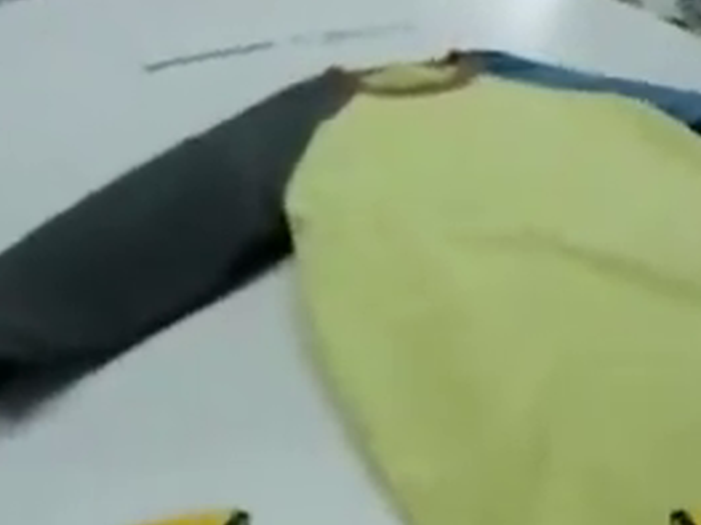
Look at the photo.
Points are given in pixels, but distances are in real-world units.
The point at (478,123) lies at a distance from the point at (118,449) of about 30.6 cm.
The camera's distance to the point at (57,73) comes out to 50.0 cm.
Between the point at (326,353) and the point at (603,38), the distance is 57.3 cm.
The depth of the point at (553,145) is 35.8 cm.
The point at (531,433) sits 19.2 cm from the camera.
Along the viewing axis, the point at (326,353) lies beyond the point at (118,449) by 3.5 cm.
